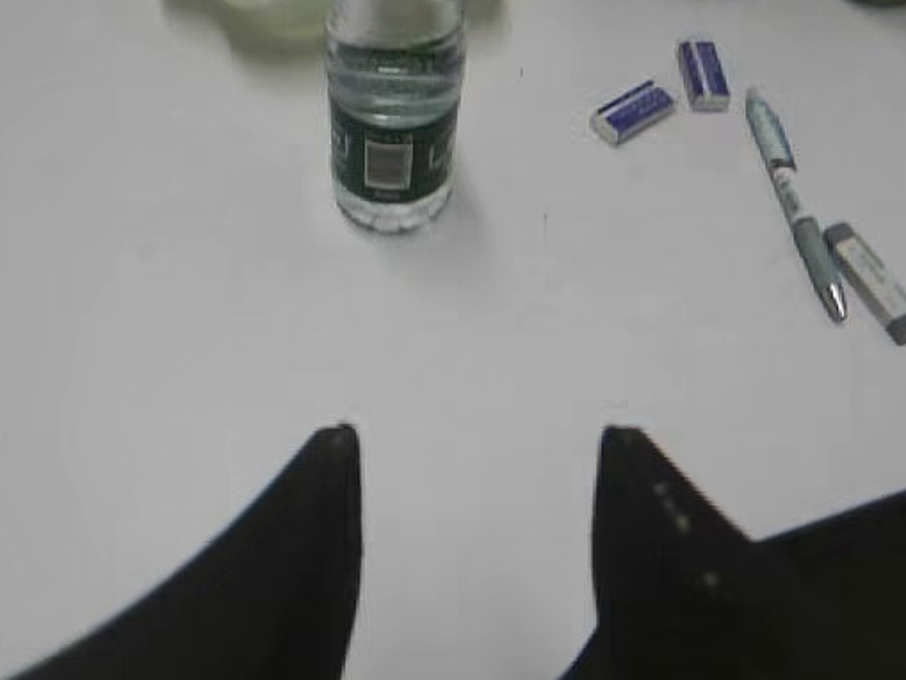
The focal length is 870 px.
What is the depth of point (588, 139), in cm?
47.2
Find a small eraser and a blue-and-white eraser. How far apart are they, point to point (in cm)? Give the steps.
Small eraser: at (858, 260), depth ~ 43.2 cm
Blue-and-white eraser: at (645, 104), depth ~ 47.3 cm
Difference across the image ~ 12.7 cm
Depth difference = 47.3 - 43.2 = 4.1 cm
Total distance = sqrt(difference across the image**2 + depth difference**2) = sqrt(12.7**2 + 4.1**2) = 13.3 cm
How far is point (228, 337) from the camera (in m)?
0.385
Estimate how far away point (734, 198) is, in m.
0.456
